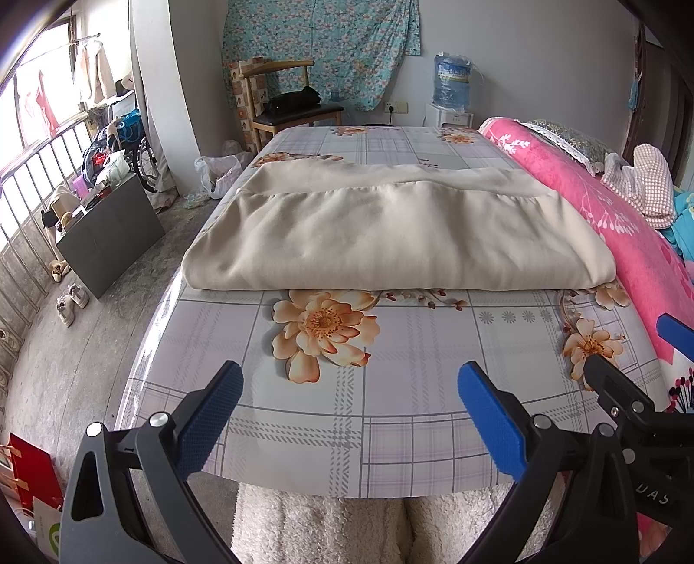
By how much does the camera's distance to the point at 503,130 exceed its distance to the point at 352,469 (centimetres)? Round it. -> approximately 41 centimeters
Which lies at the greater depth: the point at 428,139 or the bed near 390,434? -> the point at 428,139
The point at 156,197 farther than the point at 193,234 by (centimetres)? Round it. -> approximately 21 centimeters
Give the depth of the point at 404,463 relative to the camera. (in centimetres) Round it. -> approximately 15 centimeters
